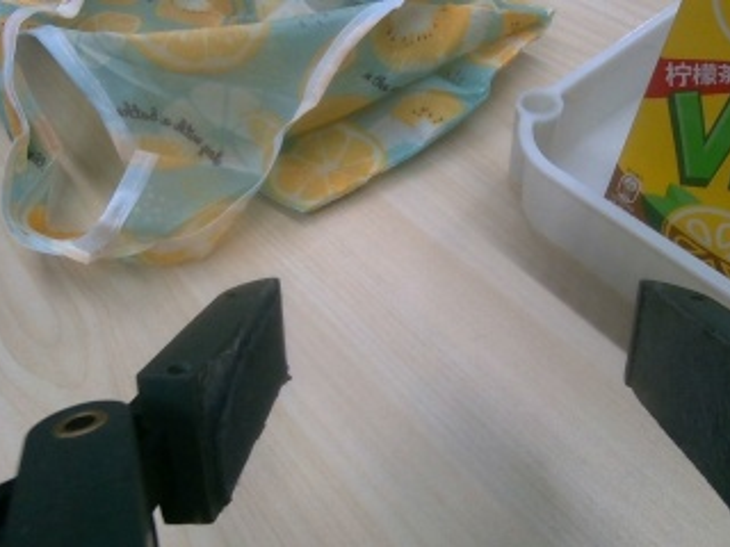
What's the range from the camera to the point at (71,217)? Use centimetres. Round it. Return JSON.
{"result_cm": 22}
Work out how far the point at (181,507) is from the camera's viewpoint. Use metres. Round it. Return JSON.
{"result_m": 0.07}
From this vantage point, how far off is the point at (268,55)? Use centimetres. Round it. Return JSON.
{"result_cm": 18}
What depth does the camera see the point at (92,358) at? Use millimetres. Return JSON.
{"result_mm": 183}
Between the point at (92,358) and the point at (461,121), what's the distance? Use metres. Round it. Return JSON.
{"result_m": 0.18}
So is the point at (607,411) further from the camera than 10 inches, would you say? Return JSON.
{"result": false}
